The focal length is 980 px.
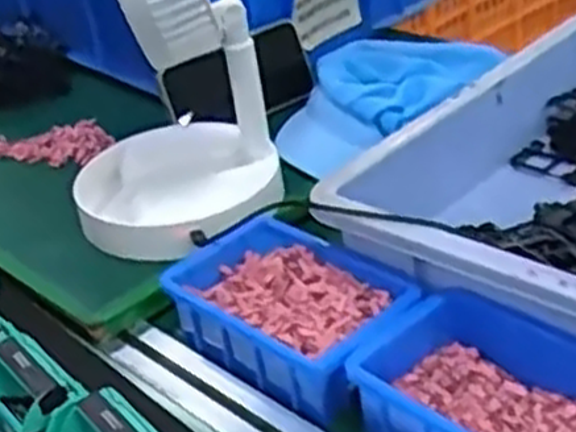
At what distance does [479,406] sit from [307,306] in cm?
11.7

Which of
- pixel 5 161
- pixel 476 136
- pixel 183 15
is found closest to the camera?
pixel 183 15

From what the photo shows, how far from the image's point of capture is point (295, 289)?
24.32 inches

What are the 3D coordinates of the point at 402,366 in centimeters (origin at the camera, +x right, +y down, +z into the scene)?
(6.4, 8.5, 55.9)

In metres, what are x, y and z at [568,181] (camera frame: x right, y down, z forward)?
(0.204, -0.026, 0.730)

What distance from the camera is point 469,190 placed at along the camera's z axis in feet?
2.393

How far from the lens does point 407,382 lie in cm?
55.3

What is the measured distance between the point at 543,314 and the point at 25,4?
696mm

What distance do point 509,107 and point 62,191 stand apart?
33.6cm

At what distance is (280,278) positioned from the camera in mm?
625

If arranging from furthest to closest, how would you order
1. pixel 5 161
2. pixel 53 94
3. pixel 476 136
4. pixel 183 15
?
pixel 53 94 > pixel 5 161 > pixel 476 136 > pixel 183 15

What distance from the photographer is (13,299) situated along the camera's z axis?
681mm

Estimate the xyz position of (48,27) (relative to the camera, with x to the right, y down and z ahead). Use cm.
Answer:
(-25.9, -20.4, 104.0)

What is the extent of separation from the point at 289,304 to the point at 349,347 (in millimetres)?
75

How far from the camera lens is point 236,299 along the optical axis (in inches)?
24.17

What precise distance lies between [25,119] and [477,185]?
449 mm

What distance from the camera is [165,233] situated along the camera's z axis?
687 mm

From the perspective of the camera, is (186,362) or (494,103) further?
(494,103)

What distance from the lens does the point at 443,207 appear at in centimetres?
71.5

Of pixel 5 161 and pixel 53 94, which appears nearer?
pixel 5 161

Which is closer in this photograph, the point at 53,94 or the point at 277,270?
the point at 277,270

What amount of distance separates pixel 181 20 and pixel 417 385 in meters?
0.261

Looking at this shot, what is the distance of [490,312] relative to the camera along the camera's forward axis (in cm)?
57.7
